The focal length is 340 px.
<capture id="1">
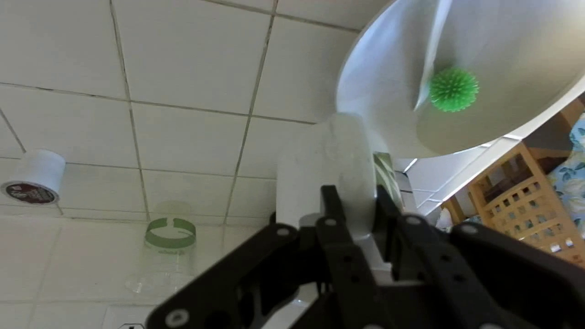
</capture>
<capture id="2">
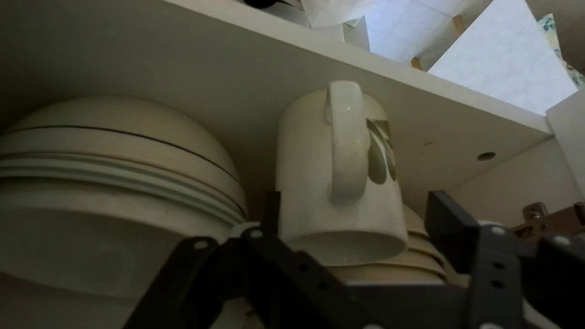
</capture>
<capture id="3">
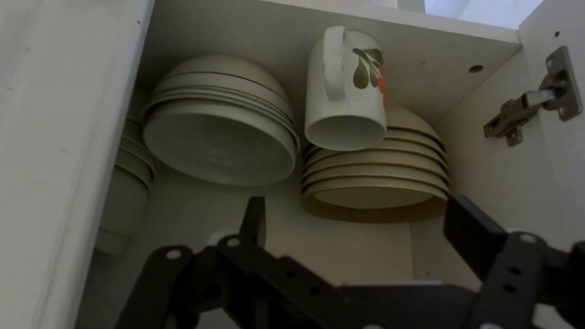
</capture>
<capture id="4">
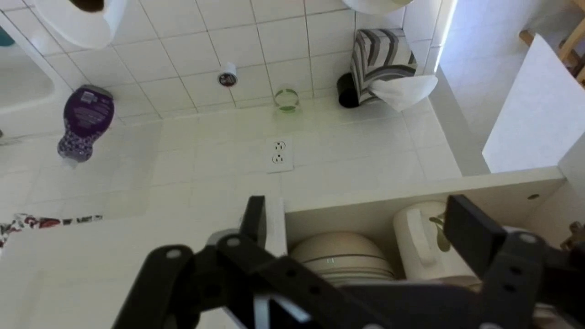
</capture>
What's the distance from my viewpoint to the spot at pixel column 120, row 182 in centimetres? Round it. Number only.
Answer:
87
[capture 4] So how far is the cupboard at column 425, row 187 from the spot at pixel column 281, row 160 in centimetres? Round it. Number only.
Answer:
45
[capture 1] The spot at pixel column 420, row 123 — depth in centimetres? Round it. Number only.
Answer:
35
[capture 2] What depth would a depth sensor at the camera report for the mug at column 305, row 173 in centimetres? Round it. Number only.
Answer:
19
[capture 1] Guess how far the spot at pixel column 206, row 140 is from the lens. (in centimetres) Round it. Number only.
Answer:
36
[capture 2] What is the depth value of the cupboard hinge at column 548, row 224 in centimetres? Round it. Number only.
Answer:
25
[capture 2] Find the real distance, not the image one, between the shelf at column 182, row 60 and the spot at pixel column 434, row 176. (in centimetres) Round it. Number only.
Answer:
25
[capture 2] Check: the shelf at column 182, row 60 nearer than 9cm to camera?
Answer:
No
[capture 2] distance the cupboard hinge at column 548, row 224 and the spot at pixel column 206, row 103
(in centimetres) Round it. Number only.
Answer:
26
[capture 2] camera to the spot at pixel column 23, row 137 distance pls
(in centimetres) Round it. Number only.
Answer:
17
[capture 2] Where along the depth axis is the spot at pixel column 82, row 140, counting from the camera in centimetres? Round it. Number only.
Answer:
17
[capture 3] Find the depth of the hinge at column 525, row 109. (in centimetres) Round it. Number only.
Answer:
31
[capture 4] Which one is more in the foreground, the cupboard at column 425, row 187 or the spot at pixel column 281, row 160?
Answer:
cupboard at column 425, row 187
